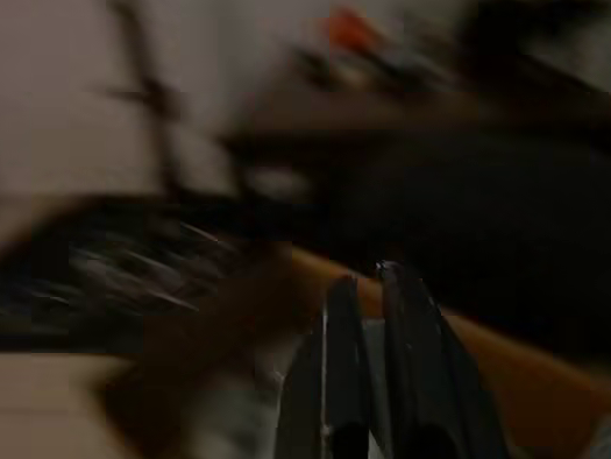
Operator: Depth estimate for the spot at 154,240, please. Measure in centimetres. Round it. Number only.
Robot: 89
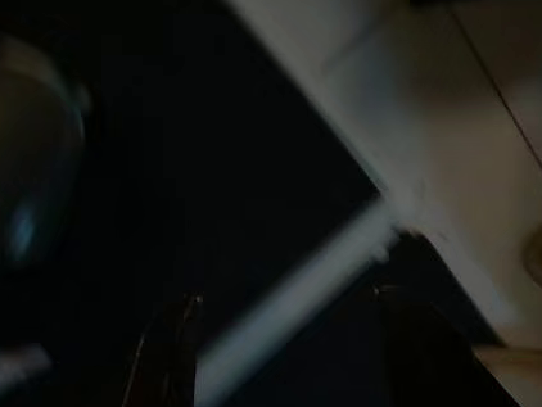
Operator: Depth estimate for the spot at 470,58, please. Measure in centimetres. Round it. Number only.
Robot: 66
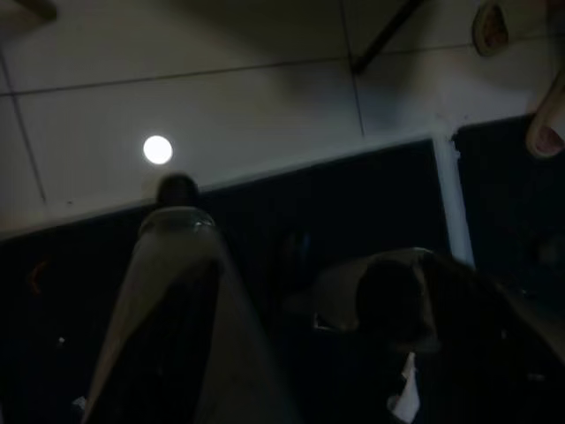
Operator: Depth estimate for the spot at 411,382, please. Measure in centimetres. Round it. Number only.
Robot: 71
